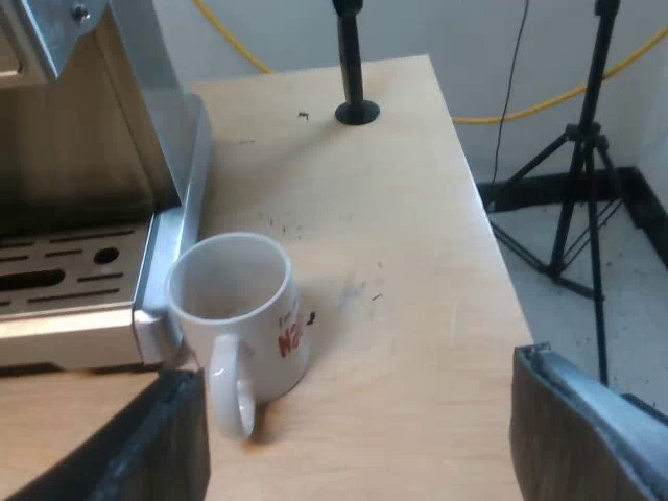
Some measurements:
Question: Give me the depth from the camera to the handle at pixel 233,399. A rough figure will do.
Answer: 38 centimeters

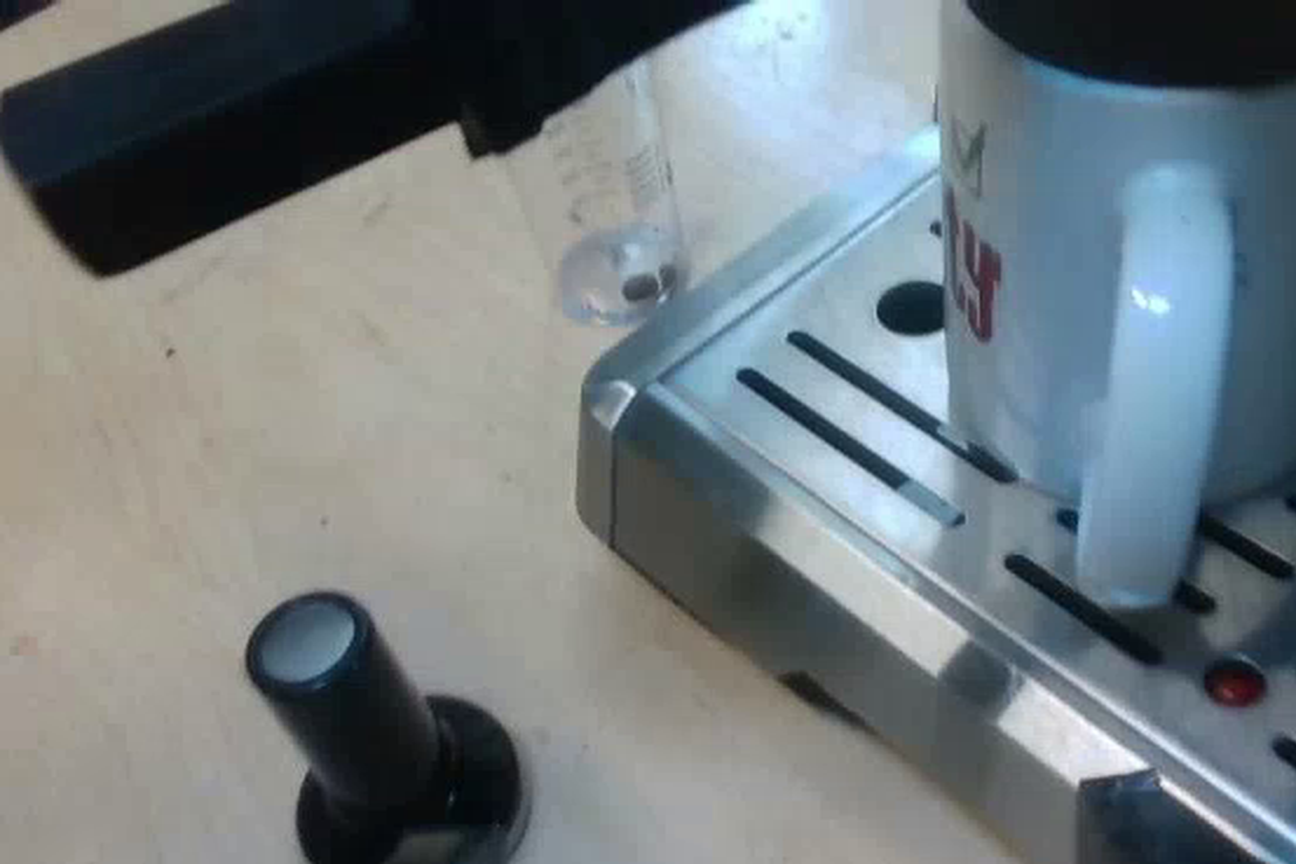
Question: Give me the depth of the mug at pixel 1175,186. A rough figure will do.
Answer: 21 centimeters

